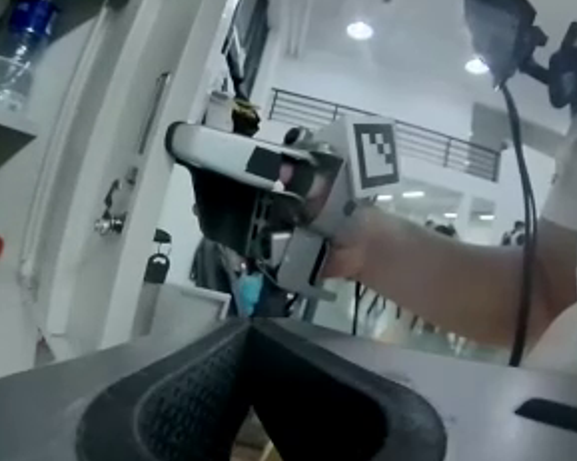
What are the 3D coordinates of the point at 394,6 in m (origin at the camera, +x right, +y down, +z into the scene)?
(1.828, -3.460, 3.948)

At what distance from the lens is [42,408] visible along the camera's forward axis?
50 mm

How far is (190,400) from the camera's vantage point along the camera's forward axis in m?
0.078

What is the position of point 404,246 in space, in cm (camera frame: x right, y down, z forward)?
(10.7, 1.7, 28.1)

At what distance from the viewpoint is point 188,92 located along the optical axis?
0.604 ft

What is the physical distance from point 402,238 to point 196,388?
0.241 metres

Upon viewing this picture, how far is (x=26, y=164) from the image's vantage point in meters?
0.326

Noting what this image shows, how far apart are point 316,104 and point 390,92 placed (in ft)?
4.956

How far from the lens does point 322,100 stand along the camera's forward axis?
212.64 inches

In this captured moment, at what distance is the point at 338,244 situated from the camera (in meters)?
0.258

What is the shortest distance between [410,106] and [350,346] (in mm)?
6393

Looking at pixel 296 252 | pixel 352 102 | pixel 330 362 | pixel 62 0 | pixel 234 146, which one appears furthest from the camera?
pixel 352 102

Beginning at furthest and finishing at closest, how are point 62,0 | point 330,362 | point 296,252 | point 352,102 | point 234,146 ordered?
point 352,102
point 62,0
point 296,252
point 234,146
point 330,362

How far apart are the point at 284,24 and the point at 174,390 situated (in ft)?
19.574

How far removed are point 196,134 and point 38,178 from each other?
12.44 inches

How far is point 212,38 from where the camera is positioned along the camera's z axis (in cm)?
18.5

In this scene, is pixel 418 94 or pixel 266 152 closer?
pixel 266 152

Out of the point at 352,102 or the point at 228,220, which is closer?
the point at 228,220

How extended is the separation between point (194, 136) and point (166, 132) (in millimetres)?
20

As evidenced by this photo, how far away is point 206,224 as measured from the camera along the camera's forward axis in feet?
0.834

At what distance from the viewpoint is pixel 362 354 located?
0.305 ft

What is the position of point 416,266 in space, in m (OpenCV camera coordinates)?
(0.121, 0.036, 0.287)

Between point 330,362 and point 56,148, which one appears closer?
point 330,362
